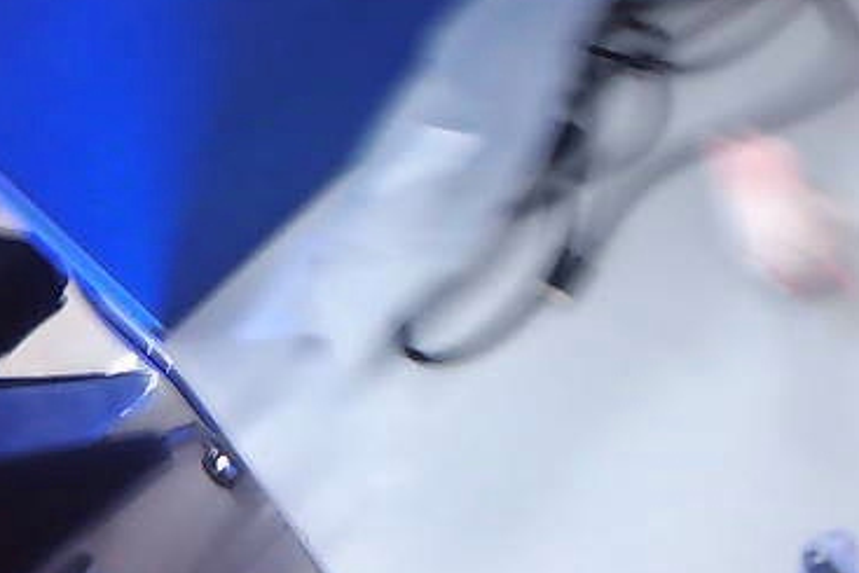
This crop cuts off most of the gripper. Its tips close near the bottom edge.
Q1. What's the forward offset of the pink doll at [787, 216] from the fingertips along the tool axis? Report lengths in meters. Round it.
A1. 0.20

Q2. Relative to the gripper, how far over to the left or right is the pink doll at [787, 216]? Report lengths in meters. Round it. Positive means right.
A2. 0.08

